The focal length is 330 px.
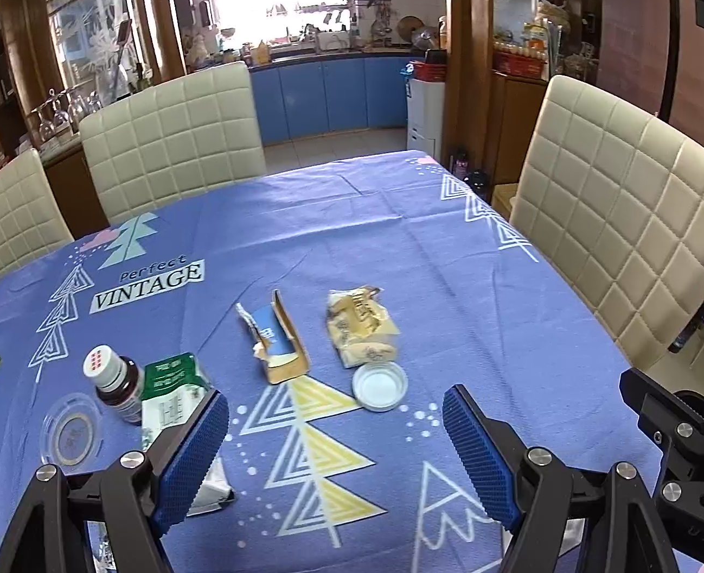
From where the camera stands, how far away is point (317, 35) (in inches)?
99.57

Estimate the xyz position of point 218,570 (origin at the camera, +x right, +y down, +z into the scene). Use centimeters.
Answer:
(-8.5, 18.5, 14.6)

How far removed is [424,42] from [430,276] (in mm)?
3348

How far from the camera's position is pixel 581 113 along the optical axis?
0.377 m

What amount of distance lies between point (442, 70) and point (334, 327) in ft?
6.248

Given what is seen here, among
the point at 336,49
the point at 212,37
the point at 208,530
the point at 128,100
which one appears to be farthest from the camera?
the point at 336,49

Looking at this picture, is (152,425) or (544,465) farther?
(152,425)

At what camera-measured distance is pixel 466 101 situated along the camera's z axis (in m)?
1.623

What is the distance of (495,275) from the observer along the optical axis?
32.9 cm

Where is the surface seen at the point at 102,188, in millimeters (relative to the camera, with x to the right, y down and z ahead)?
(-539, -224, 555)

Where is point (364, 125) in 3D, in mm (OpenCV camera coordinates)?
(128, -1520, 2902)

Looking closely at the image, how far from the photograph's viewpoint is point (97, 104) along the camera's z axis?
41.54 inches

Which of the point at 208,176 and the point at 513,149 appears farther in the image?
the point at 513,149

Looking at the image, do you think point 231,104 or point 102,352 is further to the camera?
point 231,104

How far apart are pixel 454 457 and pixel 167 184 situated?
2.325 ft

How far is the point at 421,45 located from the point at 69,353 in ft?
11.726

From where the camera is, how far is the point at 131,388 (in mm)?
205

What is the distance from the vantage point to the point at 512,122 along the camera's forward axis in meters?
1.447

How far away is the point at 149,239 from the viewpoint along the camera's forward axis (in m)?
0.423

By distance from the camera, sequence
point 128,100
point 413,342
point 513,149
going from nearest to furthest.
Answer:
point 413,342 → point 128,100 → point 513,149

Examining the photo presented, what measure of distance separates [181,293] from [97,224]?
1320mm

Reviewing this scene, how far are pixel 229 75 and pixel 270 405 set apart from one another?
60.3 centimetres

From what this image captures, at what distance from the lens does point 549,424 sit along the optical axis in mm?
210
